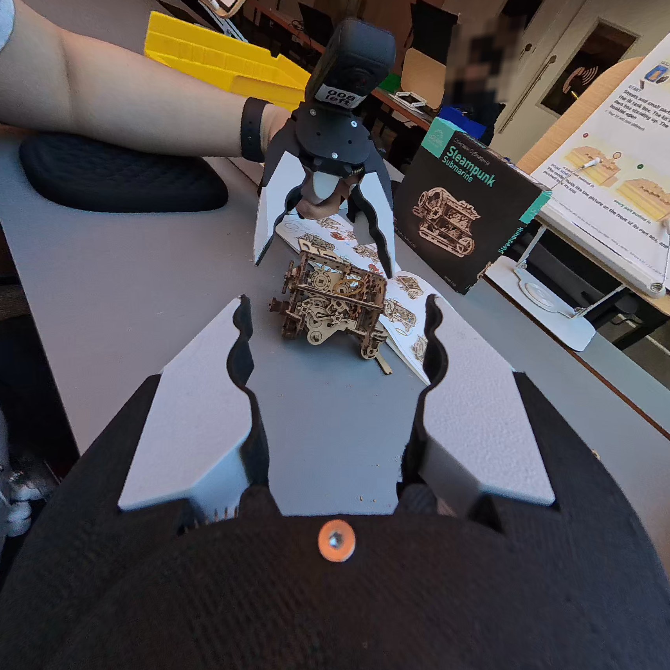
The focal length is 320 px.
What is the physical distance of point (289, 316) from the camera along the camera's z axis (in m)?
0.26

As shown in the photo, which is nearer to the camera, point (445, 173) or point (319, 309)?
point (319, 309)

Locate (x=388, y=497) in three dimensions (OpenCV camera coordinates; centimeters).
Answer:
(3.9, 11.7, 23.3)

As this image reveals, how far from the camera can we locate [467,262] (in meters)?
0.45

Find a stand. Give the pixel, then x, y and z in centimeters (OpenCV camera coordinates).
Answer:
(632, 172), at (41.3, -22.7, 41.8)

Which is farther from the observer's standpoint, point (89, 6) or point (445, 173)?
point (89, 6)

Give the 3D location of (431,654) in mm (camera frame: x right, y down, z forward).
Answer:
(12, 40, 41)

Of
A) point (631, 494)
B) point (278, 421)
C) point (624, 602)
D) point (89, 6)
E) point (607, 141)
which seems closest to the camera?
point (624, 602)

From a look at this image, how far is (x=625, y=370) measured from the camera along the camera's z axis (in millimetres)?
534

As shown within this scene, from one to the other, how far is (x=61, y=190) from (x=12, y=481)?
9.39 inches

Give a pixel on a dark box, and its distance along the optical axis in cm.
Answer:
[467,209], 43.2 cm

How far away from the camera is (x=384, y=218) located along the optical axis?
0.967ft

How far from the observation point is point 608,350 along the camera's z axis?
563 mm

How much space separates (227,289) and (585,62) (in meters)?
5.08

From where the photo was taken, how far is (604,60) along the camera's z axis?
3.17 meters

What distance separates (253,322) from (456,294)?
326 mm

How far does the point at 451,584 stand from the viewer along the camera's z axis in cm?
4.7

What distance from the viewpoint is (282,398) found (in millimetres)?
252

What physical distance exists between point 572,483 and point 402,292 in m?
0.34
